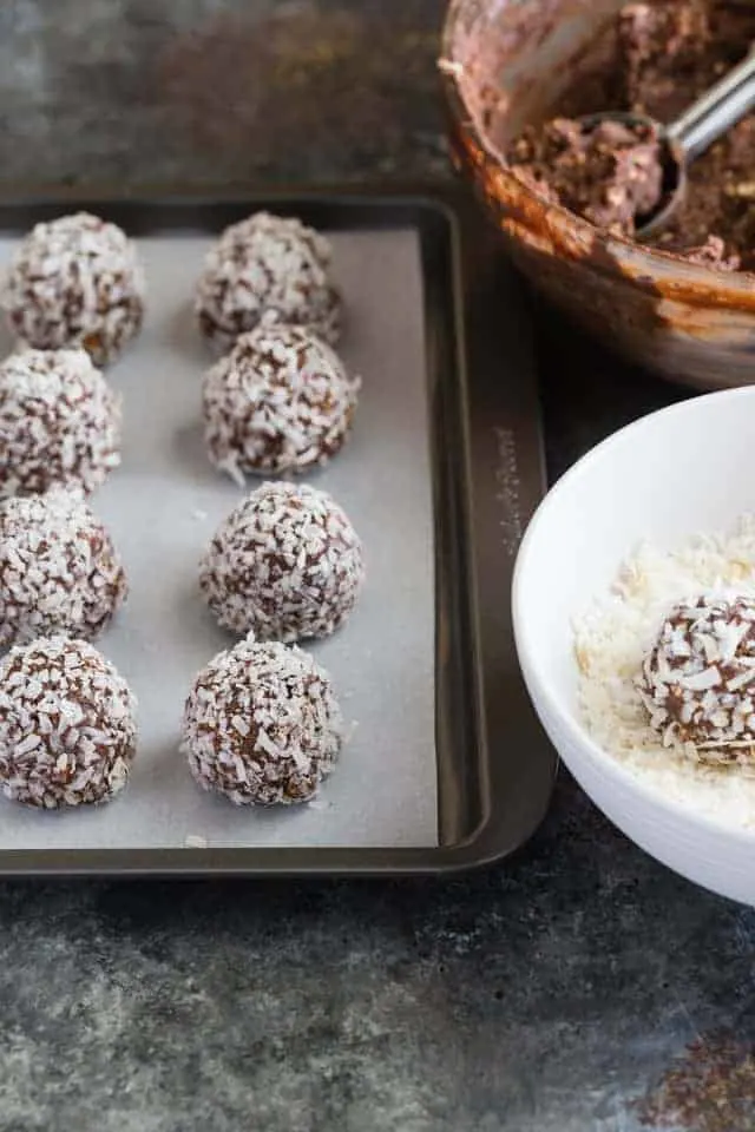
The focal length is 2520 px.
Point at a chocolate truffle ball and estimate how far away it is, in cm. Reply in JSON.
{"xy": [262, 725], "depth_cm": 56.4}
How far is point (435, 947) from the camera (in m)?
0.547
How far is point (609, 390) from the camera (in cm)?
66.8
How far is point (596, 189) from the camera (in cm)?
64.8
